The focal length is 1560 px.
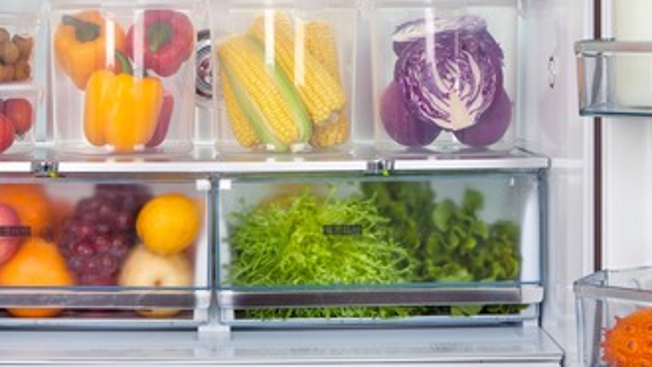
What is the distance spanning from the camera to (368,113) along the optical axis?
9.47ft

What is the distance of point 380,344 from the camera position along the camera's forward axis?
271 centimetres

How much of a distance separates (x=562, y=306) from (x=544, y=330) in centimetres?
13

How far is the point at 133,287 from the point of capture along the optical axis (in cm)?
274

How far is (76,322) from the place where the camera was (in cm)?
276

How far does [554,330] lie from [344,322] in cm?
37

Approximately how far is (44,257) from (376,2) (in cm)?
75

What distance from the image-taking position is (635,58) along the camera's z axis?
2.25 metres

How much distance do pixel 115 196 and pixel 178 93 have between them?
218 mm

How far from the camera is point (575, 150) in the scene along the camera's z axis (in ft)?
8.25

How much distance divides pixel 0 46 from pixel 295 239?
2.06 ft

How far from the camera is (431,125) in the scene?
2798 millimetres

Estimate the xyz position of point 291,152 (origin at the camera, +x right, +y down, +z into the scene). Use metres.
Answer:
(-0.06, -0.05, 2.77)

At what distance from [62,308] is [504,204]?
80cm

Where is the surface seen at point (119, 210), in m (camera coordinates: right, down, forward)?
(-0.37, 0.05, 2.75)

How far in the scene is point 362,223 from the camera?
2759mm

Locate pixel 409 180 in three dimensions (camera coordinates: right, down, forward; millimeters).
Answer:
(146, -6, 2750)

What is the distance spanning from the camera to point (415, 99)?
2.79 meters
